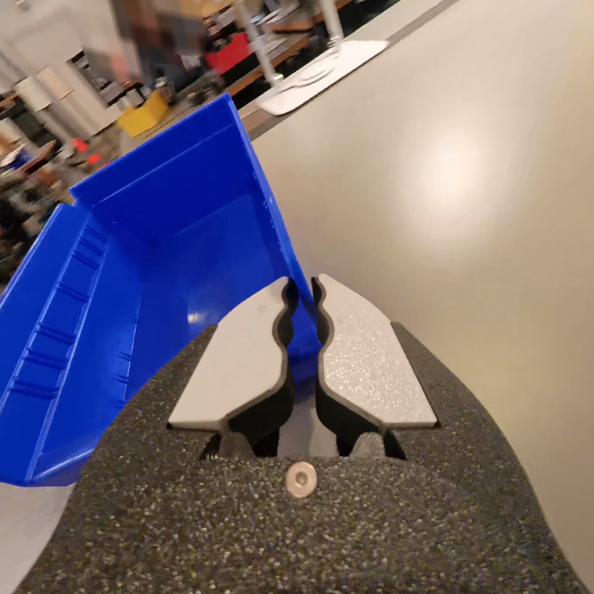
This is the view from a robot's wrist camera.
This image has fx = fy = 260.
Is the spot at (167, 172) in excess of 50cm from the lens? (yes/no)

No.

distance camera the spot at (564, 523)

~10.5cm.

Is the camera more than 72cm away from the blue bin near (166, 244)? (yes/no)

No.

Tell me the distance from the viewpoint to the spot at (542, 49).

~28.6cm.

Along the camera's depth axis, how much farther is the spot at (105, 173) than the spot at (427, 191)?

~6.1cm.

